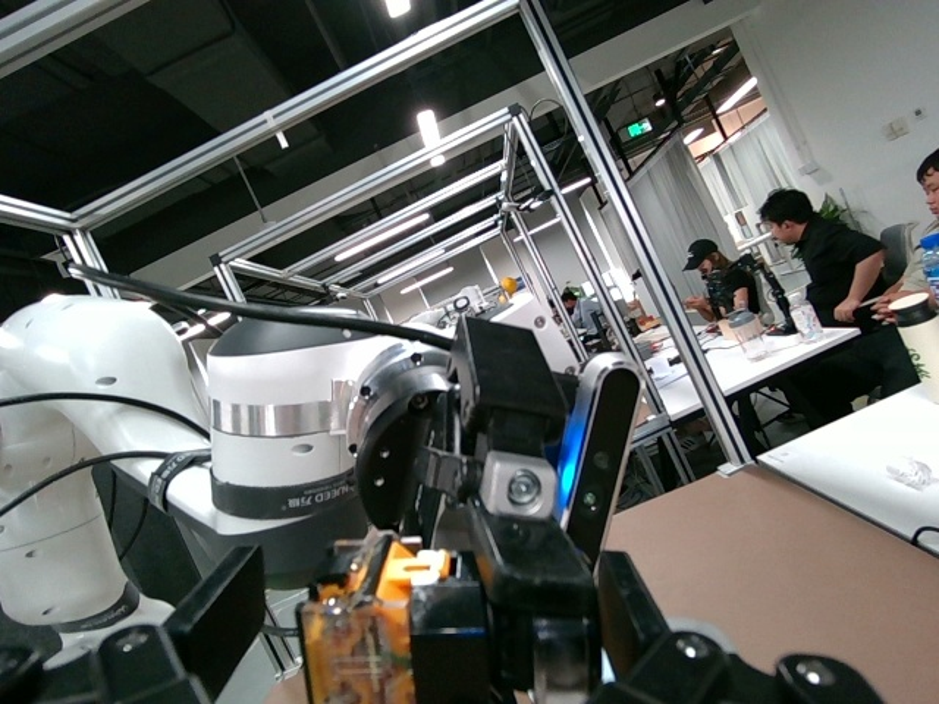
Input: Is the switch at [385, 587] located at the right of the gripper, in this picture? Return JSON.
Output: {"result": false}
